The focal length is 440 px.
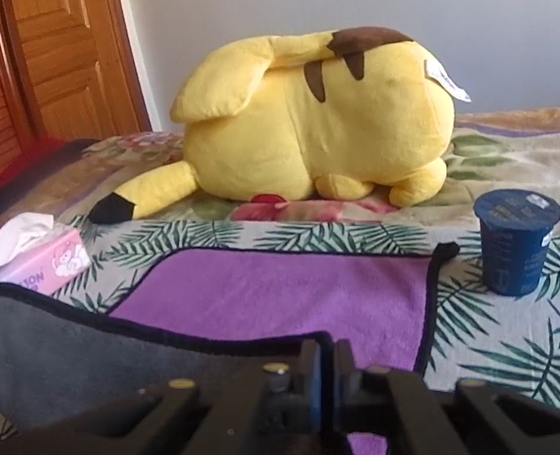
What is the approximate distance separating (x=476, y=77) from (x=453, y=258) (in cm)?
117.4

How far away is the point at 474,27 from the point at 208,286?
4.167ft

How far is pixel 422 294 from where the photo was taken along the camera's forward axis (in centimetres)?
31.4

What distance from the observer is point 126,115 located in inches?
69.97

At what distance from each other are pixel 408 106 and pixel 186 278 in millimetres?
301

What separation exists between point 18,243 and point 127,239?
0.140 metres

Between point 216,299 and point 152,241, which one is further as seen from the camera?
point 152,241

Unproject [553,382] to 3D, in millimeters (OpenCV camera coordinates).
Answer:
(166, 94, 215)

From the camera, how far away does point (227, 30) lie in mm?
1572

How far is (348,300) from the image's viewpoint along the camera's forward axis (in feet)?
1.071

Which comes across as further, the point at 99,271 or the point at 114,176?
the point at 114,176

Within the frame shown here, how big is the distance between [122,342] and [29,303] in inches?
3.14

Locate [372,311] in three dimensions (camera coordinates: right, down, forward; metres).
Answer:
(0.067, 0.061, 0.309)

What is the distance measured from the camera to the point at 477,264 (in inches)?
13.33

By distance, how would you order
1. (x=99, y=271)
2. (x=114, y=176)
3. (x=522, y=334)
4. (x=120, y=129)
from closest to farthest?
(x=522, y=334) < (x=99, y=271) < (x=114, y=176) < (x=120, y=129)

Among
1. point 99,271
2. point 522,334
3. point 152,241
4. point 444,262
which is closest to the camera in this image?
point 522,334

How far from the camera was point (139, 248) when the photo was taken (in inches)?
19.27

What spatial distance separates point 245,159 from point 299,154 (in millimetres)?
69

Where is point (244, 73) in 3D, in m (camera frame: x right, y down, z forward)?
(-0.048, -0.195, 0.528)

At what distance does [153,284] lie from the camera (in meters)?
0.408

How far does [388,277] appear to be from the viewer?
341mm

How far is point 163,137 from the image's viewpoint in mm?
975

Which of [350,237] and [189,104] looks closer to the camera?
[350,237]
